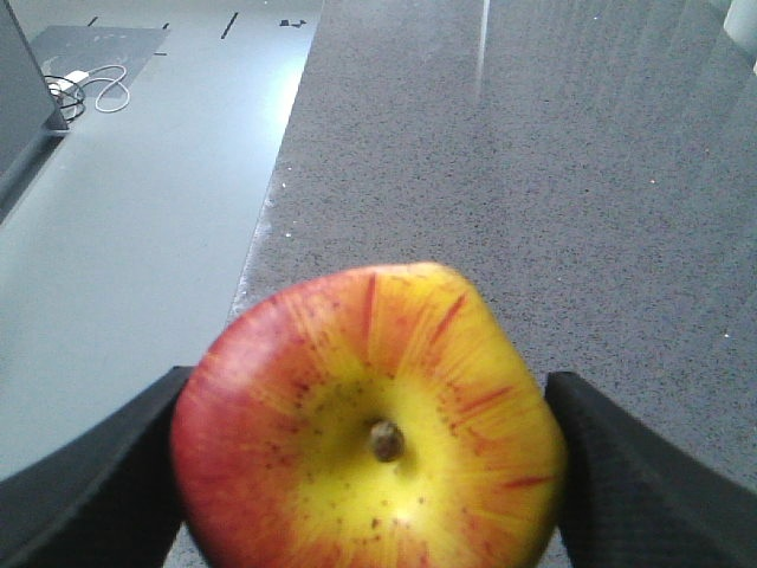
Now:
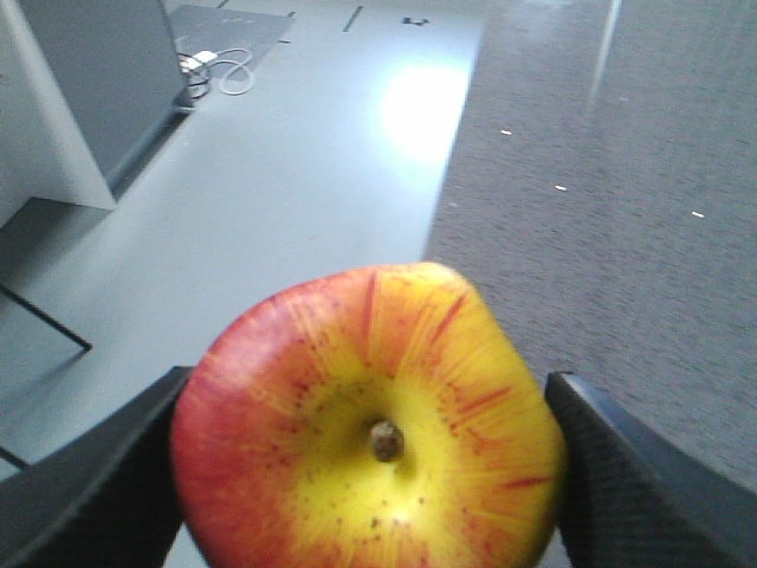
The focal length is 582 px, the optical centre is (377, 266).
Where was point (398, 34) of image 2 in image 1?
[276, 37]
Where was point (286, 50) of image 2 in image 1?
[163, 62]
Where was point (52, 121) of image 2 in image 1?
out of view
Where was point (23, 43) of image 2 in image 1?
out of view
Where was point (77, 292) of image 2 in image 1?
out of view
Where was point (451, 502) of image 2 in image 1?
moved
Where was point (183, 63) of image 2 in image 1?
[54, 85]
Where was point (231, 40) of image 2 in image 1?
[104, 58]
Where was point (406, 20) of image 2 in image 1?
[283, 23]
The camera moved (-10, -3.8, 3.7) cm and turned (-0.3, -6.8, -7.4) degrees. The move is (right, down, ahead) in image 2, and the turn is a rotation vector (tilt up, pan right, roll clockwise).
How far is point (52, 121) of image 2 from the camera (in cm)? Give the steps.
Same point in image 1: out of view, so can't triangulate
Estimated depth: about 170.4 cm
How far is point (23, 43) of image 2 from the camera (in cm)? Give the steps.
Same point in image 1: out of view, so can't triangulate
Estimated depth: about 151.7 cm
